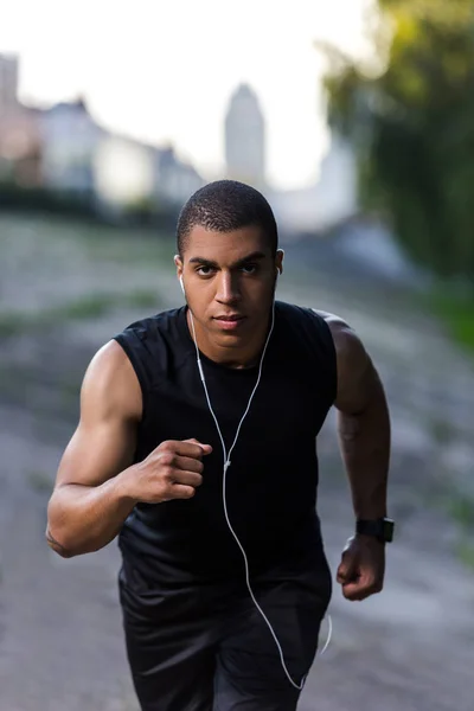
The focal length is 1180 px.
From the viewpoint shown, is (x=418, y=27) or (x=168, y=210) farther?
(x=168, y=210)

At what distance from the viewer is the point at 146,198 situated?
33906 millimetres

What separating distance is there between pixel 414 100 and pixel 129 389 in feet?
60.8

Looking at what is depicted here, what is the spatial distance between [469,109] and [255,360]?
16368 millimetres

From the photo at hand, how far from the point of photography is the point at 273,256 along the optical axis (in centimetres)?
257

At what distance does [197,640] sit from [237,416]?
590mm

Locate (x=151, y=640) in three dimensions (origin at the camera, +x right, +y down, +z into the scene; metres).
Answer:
(-0.21, 0.69, 2.86)

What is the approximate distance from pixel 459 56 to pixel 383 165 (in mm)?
2200

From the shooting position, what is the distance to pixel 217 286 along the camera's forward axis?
2473 millimetres

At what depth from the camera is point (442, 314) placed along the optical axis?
995 inches

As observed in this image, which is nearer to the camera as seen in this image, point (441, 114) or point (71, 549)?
point (71, 549)

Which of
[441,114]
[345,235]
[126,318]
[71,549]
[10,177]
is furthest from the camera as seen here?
[345,235]

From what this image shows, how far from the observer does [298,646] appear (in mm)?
2770

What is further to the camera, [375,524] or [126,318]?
[126,318]

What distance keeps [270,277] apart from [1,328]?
1179cm

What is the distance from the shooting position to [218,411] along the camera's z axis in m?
2.60

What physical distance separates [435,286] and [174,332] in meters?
29.1

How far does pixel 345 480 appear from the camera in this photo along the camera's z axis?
946cm

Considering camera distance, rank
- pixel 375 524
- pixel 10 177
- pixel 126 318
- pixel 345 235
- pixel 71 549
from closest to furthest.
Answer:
pixel 71 549
pixel 375 524
pixel 126 318
pixel 10 177
pixel 345 235

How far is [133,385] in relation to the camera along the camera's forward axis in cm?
256

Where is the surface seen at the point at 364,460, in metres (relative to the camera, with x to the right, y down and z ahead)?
(0.33, 0.28, 3.08)

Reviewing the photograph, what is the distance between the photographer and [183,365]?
261 cm

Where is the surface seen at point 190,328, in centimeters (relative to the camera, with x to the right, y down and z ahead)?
(-11, -6, 268)
